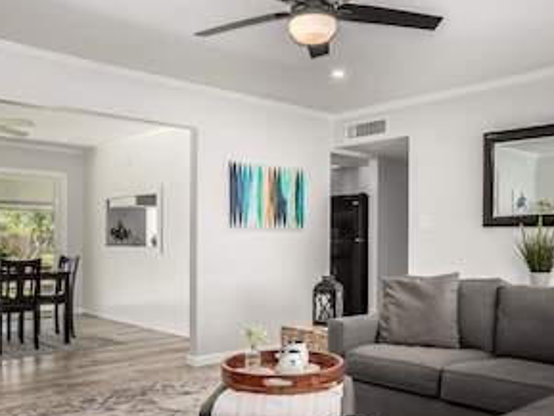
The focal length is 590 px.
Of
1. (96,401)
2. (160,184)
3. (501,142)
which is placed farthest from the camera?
(160,184)

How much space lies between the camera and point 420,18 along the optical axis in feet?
10.3

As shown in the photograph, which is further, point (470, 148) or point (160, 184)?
point (160, 184)

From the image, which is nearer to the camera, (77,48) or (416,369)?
(416,369)

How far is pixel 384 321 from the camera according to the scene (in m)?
3.92

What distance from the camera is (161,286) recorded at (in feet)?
24.4

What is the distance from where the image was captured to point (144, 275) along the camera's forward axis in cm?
779

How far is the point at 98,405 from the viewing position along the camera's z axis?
13.1 feet

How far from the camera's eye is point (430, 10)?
145 inches

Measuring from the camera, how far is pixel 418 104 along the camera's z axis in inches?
233

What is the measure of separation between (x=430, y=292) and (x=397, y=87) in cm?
233

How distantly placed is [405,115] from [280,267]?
6.59ft

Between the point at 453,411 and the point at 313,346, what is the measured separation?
1.63 m

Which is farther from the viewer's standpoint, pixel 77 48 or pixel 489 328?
pixel 77 48

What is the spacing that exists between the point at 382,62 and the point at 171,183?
11.5ft

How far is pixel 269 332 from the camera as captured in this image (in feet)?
19.7

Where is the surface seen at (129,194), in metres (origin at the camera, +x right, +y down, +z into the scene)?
(-2.06, -0.18, 8.12)

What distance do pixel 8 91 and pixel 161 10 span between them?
1.46 meters

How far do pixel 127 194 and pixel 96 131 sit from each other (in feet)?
3.17

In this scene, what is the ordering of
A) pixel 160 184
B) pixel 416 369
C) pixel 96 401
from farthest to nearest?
pixel 160 184 > pixel 96 401 > pixel 416 369

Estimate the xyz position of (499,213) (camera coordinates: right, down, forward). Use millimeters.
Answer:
(1947, 59, 5179)

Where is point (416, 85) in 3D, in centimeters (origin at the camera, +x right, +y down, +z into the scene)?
(127, -111, 544)

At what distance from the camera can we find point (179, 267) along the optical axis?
23.5ft
